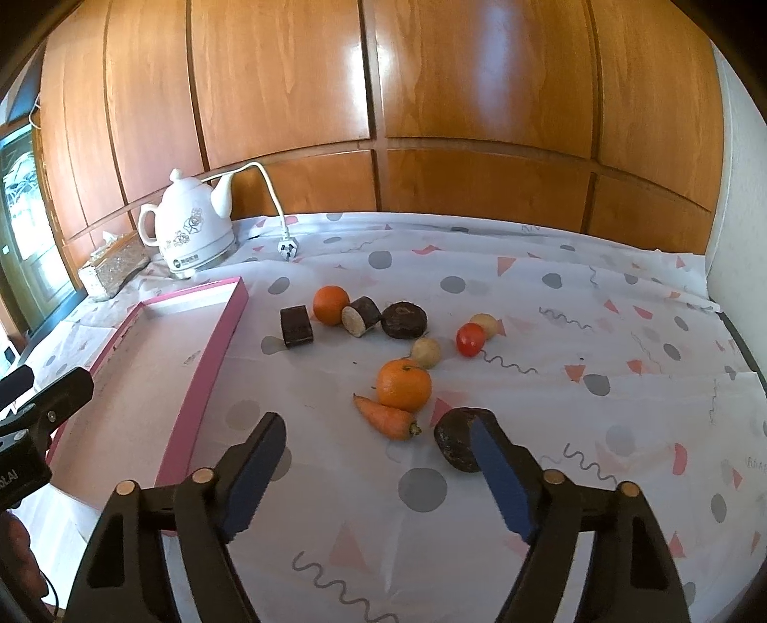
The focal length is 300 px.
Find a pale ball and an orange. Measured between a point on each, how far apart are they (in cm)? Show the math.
Pale ball: at (426, 354), depth ≈ 23.7 cm
Orange: at (404, 384), depth ≈ 19.9 cm
Gap in the image plane ≈ 2.8 cm
Depth gap = 23.7 - 19.9 = 3.8 cm
Total distance = sqrt(gap in the image plane^2 + depth gap^2) = sqrt(2.8^2 + 3.8^2) = 4.7 cm
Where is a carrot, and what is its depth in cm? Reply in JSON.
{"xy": [385, 418], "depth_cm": 19.1}
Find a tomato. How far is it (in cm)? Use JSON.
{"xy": [469, 339], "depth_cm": 24.4}
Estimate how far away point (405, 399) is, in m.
0.20
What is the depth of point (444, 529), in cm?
14.0
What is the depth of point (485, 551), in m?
0.12
